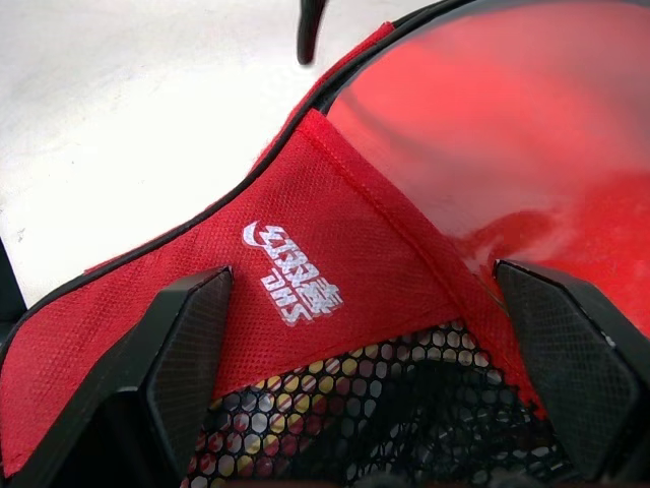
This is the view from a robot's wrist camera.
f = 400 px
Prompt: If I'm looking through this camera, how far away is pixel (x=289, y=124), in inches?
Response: The estimated depth of pixel (x=289, y=124) from the camera is 5.7 inches.

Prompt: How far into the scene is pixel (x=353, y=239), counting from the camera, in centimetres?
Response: The range from the camera to pixel (x=353, y=239) is 10.8 centimetres.

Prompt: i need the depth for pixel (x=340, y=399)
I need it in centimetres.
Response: Pixel (x=340, y=399) has a depth from the camera of 10.2 centimetres.

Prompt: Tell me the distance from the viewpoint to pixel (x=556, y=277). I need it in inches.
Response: The z-distance from the camera to pixel (x=556, y=277) is 3.2 inches.

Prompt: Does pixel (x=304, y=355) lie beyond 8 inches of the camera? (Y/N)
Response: N.

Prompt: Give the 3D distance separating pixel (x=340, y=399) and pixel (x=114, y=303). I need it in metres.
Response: Pixel (x=114, y=303) lies at a distance from pixel (x=340, y=399) of about 0.063 metres.

